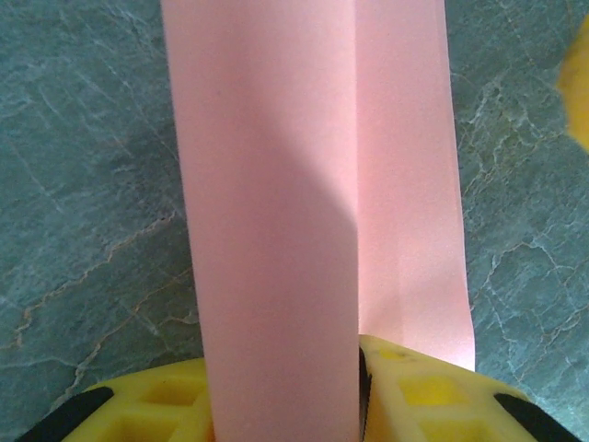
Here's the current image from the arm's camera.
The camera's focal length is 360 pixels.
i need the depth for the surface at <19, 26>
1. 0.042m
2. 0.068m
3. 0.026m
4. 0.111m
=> 2
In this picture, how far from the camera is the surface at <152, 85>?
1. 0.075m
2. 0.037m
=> 1
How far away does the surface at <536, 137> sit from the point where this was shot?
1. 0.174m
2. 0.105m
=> 2
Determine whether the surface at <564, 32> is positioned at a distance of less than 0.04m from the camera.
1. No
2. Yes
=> 1
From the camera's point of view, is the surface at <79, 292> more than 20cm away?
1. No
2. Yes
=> 1
